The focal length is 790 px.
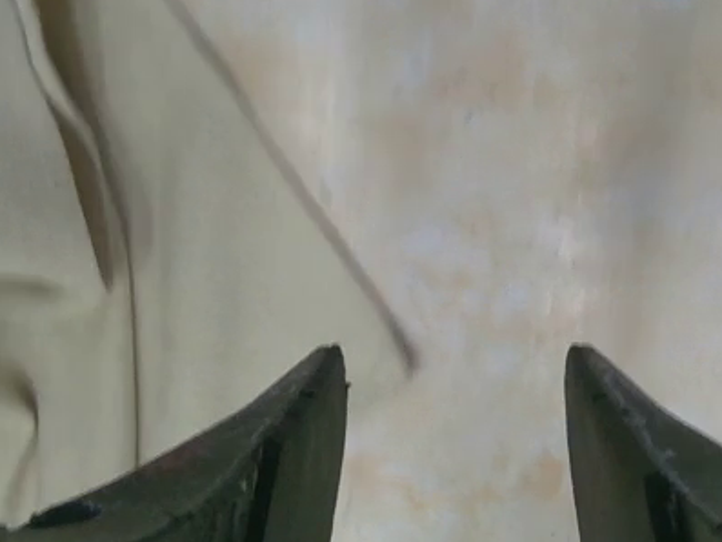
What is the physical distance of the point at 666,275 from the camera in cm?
23.5

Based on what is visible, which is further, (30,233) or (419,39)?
(30,233)

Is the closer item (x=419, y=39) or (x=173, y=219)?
(x=419, y=39)

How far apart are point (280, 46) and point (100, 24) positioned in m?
0.076

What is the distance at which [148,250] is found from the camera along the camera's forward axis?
0.323 meters

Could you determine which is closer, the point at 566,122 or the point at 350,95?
the point at 566,122

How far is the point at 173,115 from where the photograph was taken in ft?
0.989

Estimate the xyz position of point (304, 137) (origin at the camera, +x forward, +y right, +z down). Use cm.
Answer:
(27.9, -1.9, -4.7)

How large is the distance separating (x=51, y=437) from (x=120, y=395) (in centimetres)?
5.0

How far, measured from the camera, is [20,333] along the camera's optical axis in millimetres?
365

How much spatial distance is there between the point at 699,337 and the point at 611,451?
0.511 ft

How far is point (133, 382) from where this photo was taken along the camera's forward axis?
1.135 feet

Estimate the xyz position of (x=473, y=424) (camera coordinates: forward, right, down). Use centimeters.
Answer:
(27.9, 4.1, 5.5)

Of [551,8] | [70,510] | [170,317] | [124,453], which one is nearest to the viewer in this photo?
[70,510]

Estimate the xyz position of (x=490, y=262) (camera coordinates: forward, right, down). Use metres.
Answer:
(0.260, 0.044, -0.003)

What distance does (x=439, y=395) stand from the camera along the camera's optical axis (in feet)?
0.926

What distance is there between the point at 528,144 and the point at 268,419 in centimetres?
16.3

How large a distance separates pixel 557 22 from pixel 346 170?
8.8 cm

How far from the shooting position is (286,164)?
28.5 centimetres

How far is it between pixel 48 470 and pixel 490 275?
239 mm

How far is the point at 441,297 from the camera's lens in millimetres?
272

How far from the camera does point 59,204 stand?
1.064 feet

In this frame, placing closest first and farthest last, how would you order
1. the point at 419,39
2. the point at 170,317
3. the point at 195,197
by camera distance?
the point at 419,39 → the point at 195,197 → the point at 170,317
